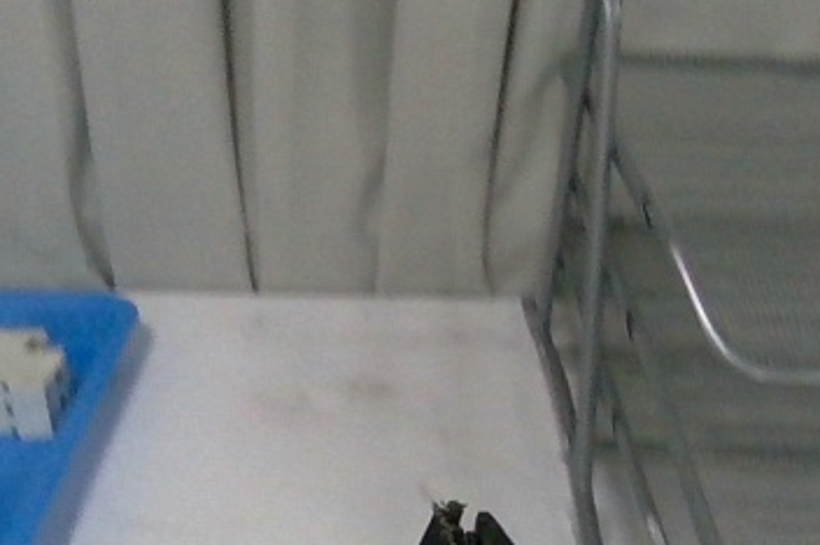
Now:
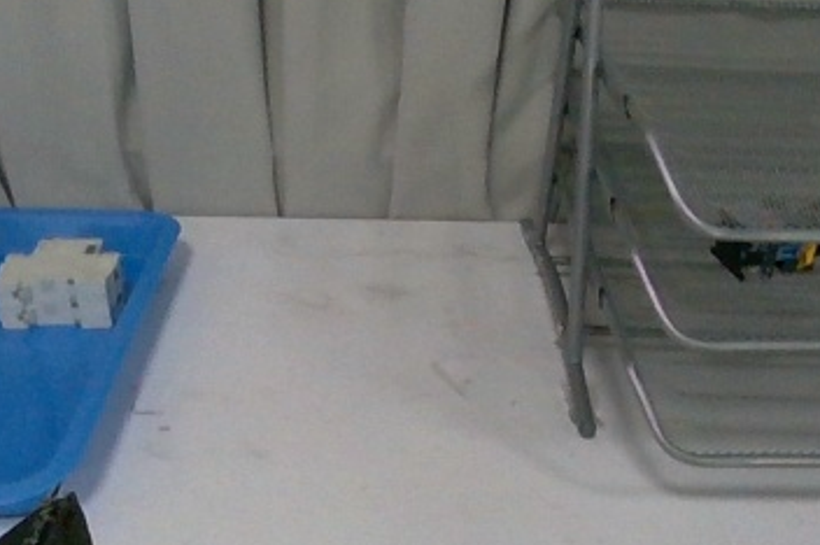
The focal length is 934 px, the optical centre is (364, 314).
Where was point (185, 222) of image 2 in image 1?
[145, 303]
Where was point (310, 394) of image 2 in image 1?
[276, 525]
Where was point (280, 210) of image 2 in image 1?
[255, 286]
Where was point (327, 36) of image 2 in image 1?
[302, 98]
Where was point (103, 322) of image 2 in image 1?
[42, 432]
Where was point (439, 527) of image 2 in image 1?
out of view
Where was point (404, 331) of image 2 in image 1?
[387, 440]
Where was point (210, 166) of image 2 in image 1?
[174, 240]
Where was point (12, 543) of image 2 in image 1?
on the gripper
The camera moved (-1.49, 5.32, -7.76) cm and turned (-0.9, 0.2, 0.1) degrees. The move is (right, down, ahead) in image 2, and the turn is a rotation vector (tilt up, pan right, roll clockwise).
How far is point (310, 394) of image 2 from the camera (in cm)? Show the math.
Same point in image 1: (276, 525)
Lens distortion: small
With the camera's turn undone = (276, 525) rotated by (0.9, -0.2, -0.1) degrees = (273, 510)
Shift in y = 510 − 394 = 116 px
Pixels from centre = 510 − 314 = 196 px
Depth = (focal length × move down − pixels from centre × move ahead) / shift = (934 × 5.32 − 196 × (-7.76)) / 116 = (4968.88 − (-1520.96)) / 116 = 6489.84 / 116 = 55.9 cm
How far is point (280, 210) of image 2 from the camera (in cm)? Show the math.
Same point in image 1: (255, 286)
Lens distortion: small
With the camera's turn undone = (255, 286) rotated by (0.9, -0.2, -0.1) degrees = (252, 271)
Shift in y = 271 − 210 = 61 px
Pixels from centre = 271 − 314 = -43 px
Depth = (focal length × move down − pixels from centre × move ahead) / shift = (934 × 5.32 − (-43) × (-7.76)) / 61 = (4968.88 − 333.68) / 61 = 4635.2 / 61 = 76.0 cm
